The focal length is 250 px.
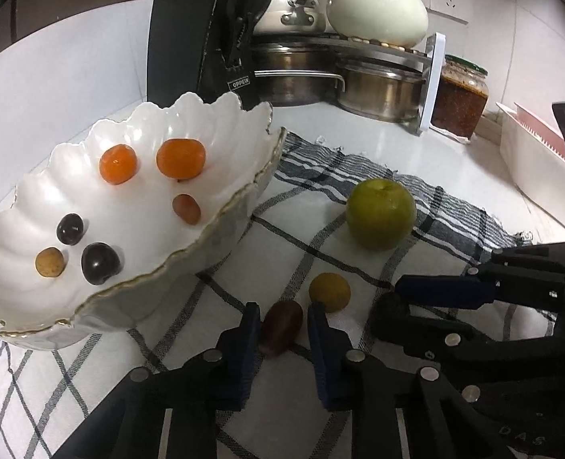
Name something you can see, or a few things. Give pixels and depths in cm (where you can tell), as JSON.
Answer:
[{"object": "scalloped bowl", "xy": [246, 183]}, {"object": "dark red fruit", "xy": [281, 326], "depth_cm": 11.4}]

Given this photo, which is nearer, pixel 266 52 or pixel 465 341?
pixel 465 341

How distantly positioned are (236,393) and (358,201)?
0.402ft

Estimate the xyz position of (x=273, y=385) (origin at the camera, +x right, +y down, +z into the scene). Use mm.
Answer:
(-5, 76, 103)

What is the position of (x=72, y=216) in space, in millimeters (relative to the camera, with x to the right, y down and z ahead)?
(-183, -15, 156)

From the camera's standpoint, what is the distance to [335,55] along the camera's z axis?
331 mm

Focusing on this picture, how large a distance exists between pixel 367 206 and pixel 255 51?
1.091 feet

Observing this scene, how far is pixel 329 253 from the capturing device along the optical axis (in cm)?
16.2

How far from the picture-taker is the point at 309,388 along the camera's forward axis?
0.334 ft

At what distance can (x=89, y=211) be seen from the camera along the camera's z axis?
19.4 centimetres

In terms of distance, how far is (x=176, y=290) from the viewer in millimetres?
143

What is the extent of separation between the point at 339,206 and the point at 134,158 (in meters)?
0.216

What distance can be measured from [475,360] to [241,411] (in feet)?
0.342

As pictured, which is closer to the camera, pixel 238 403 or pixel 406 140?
pixel 238 403

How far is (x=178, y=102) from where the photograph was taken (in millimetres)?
237

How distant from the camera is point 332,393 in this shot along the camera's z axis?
6.2 centimetres

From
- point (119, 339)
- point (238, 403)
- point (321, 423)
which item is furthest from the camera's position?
point (119, 339)

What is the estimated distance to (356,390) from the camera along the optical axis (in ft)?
0.203
